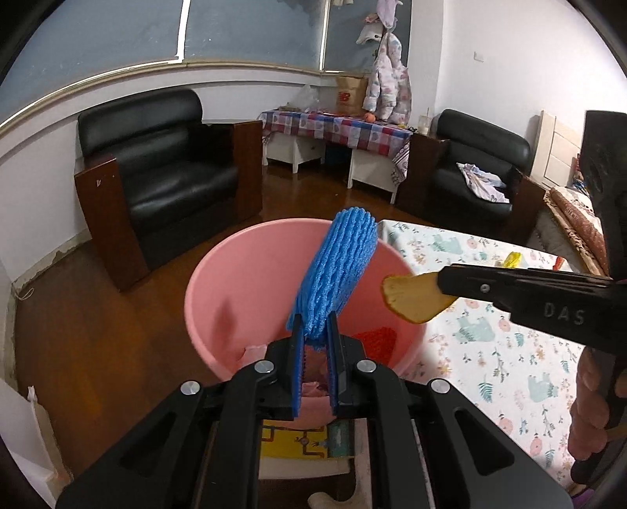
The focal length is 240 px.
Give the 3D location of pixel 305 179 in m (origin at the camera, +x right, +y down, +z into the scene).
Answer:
(-0.076, -0.639, 1.894)

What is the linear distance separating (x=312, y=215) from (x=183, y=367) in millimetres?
1074

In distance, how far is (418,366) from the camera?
0.19 meters

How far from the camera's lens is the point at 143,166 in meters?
0.97

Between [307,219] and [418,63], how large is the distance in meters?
2.08

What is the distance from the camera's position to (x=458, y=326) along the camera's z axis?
233 millimetres

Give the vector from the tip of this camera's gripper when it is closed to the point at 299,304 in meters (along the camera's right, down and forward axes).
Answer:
(-0.008, -0.011, -0.009)

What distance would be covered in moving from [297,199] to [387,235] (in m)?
1.29

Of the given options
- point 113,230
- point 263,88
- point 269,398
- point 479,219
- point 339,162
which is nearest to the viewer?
point 269,398

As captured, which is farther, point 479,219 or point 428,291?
point 479,219

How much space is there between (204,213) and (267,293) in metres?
0.87

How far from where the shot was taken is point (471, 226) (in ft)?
4.12

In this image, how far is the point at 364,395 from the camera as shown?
6.8 cm

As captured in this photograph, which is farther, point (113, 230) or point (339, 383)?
point (113, 230)

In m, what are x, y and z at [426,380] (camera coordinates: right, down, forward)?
(0.098, 0.108, 0.177)

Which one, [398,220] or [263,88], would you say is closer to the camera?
[398,220]

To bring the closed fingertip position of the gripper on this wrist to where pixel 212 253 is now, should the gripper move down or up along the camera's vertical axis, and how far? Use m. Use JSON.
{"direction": "up", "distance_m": 0.040}

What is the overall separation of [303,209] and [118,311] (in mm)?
1165

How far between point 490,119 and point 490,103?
0.14m

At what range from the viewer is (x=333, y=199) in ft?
5.30

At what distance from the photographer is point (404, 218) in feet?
4.89

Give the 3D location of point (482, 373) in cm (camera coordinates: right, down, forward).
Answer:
(17.3, 11.9, 18.3)

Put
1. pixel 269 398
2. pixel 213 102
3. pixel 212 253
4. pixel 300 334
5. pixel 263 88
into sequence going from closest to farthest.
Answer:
pixel 269 398, pixel 300 334, pixel 212 253, pixel 213 102, pixel 263 88

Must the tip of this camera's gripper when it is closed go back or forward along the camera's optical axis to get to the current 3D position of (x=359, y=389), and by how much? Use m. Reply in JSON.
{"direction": "back", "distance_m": 0.060}

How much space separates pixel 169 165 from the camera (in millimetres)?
1047

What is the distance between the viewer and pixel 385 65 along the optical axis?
1319 mm

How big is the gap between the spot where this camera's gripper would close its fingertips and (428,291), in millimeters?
77
